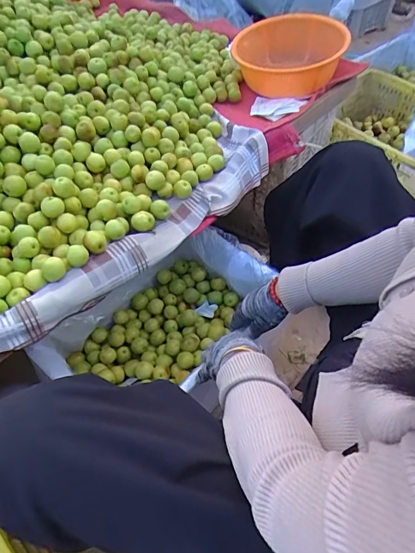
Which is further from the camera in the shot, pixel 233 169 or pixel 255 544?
pixel 233 169

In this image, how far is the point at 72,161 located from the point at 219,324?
1.381ft

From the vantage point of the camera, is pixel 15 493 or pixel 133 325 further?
pixel 133 325

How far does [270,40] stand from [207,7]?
1.432 ft

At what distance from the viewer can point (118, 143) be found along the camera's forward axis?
766 millimetres

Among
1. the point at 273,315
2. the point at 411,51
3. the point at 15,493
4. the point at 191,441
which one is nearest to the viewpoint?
the point at 15,493

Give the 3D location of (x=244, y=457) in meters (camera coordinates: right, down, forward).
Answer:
(0.033, 0.159, 0.346)

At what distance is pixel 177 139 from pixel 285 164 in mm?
290

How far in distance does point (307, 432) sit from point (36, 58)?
0.974m

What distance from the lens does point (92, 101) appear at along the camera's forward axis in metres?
0.813

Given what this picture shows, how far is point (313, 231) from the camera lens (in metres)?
0.619

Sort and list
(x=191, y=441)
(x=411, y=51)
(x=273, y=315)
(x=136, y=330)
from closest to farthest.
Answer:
(x=191, y=441)
(x=273, y=315)
(x=136, y=330)
(x=411, y=51)

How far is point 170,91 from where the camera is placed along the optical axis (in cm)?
88.0

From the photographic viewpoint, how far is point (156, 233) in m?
0.666

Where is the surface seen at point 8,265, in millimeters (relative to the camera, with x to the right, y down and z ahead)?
(-310, -17, 616)

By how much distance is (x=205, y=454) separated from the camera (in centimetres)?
37.2

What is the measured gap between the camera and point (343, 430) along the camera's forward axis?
35.4 centimetres

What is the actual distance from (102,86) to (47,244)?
1.456 feet

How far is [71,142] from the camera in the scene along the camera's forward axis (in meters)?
0.749

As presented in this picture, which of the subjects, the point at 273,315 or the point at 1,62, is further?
the point at 1,62

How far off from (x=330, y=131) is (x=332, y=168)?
54.9 centimetres

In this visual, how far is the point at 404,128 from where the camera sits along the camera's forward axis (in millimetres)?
1233

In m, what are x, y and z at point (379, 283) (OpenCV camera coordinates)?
(0.208, 0.009, 0.480)
